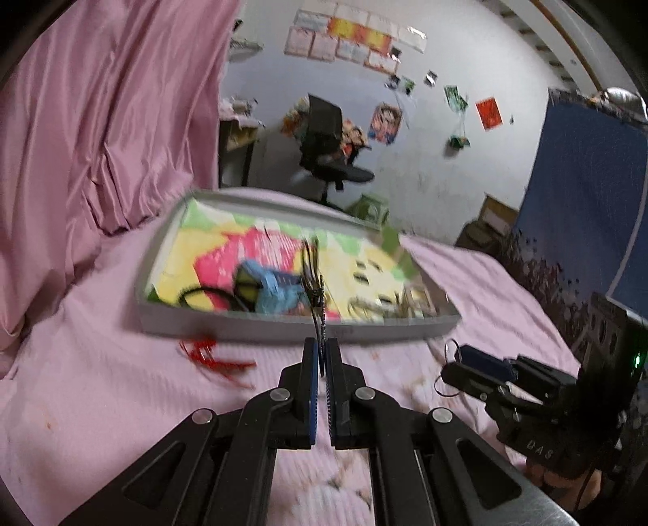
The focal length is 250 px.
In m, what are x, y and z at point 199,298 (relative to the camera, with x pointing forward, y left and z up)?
(0.207, 0.109, -0.016)

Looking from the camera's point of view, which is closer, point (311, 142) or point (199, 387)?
point (199, 387)

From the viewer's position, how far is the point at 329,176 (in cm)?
159.0

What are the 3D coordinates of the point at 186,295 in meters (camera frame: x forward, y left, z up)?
(0.201, 0.120, -0.012)

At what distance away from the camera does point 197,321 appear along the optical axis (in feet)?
0.53

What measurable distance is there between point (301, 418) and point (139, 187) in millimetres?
729

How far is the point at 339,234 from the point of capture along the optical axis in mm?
437

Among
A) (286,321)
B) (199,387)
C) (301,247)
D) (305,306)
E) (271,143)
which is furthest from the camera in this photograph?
(271,143)

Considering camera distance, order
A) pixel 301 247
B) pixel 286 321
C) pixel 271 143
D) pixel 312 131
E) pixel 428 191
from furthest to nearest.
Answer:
pixel 428 191
pixel 271 143
pixel 312 131
pixel 301 247
pixel 286 321

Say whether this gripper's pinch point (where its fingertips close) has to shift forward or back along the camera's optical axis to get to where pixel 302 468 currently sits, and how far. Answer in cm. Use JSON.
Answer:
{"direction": "back", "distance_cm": 2.4}

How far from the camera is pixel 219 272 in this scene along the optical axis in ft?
0.82

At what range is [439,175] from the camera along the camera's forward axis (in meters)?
2.10

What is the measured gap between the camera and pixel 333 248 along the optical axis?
38.2cm

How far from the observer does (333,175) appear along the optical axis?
1.57 m

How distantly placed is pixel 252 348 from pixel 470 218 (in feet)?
9.58

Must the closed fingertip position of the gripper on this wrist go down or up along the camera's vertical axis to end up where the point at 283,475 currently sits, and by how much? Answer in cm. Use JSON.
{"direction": "down", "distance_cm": 6.6}

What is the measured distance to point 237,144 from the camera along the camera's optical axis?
1113 mm

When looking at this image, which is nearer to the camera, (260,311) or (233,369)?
(233,369)

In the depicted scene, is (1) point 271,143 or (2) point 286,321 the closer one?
(2) point 286,321

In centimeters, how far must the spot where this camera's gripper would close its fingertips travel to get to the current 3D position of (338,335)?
8.6

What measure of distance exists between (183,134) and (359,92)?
5.345 ft

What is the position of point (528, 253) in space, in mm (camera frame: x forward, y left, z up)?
(1006, -1146, 152)

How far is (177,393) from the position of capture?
12.3 cm

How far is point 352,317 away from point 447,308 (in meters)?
0.14

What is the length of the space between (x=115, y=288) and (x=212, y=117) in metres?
0.81

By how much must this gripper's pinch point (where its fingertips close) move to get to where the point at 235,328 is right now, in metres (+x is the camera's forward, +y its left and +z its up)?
(0.046, 0.062, 0.000)

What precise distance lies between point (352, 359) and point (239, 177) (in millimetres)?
2051
